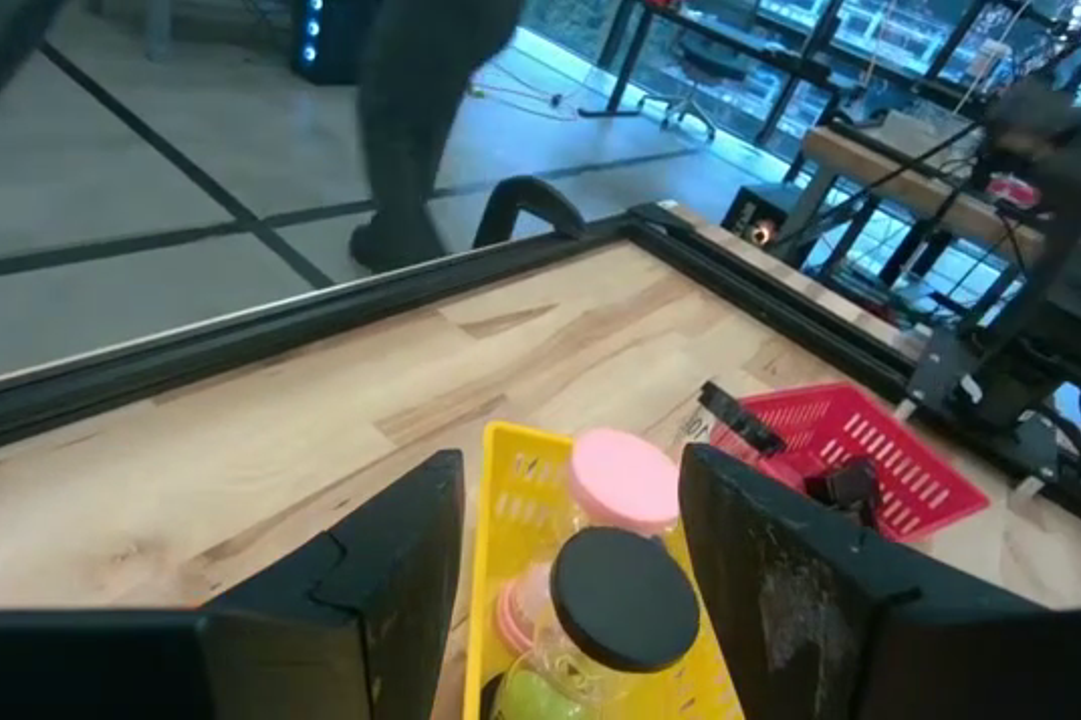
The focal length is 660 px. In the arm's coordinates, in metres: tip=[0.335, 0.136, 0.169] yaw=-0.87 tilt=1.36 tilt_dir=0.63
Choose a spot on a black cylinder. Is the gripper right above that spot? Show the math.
Black cylinder: pixel (628, 604)
Where the gripper would land: below the image
Error right in the image ≈ 0.047 m
Error up in the image ≈ 0.040 m
Image right, in the arm's axes = (cos(yaw), sin(yaw)) = (cos(-0.87), sin(-0.87)) = (0.645, -0.764)
Image up, in the arm's axes = (-sin(yaw), cos(yaw)) = (0.764, 0.645)
Move = error right × image right + error up × image up = 0.047 × (0.645, -0.764) + 0.040 × (0.764, 0.645) = (0.061, -0.010) m
Target = tip + move = (0.335, 0.136) + (0.061, -0.010) = (0.396, 0.126) m
Distance to move = √(0.061² + (-0.010)²) = 0.062 m
Lined up (within 0.02 m)? 0.062 ≥ 0.02, so no
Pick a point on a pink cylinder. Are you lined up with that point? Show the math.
Pink cylinder: pixel (622, 474)
Where the gripper would land: below the image
Error right in the image ≈ 0.050 m
Error up in the image ≈ 0.094 m
Image right, in the arm's axes = (cos(yaw), sin(yaw)) = (cos(-0.87), sin(-0.87)) = (0.645, -0.764)
Image up, in the arm's axes = (-sin(yaw), cos(yaw)) = (0.764, 0.645)
Move = error right × image right + error up × image up = 0.050 × (0.645, -0.764) + 0.094 × (0.764, 0.645) = (0.104, 0.022) m
Target = tip + move = (0.335, 0.136) + (0.104, 0.022) = (0.439, 0.158) m
Distance to move = √(0.104² + 0.022²) = 0.106 m
Lined up (within 0.02 m)? 0.106 ≥ 0.02, so no
